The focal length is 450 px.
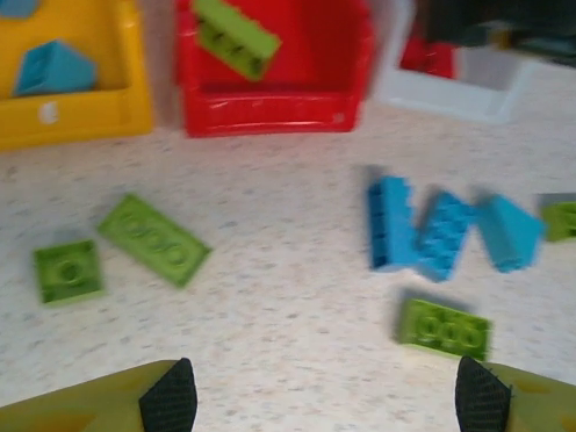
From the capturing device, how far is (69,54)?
28.6 centimetres

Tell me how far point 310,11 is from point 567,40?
0.192 meters

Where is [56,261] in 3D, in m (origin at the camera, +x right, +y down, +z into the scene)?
(-0.128, 0.026, 0.259)

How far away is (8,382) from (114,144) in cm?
15.2

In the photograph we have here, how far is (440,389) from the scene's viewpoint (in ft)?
1.030

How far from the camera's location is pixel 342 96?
1.006 feet

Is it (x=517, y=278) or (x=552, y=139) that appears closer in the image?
(x=517, y=278)

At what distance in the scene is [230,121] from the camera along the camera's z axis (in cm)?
29.3

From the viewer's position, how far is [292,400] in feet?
0.944

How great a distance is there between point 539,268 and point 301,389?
0.226 metres

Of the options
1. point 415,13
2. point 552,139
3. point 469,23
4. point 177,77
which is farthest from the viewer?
point 552,139

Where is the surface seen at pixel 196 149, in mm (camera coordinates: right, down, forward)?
(-63, -46, 319)

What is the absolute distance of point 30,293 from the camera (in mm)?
270

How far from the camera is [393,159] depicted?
358 millimetres

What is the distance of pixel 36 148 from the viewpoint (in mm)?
293

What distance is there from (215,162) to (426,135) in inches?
6.99

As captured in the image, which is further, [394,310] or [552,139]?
[552,139]
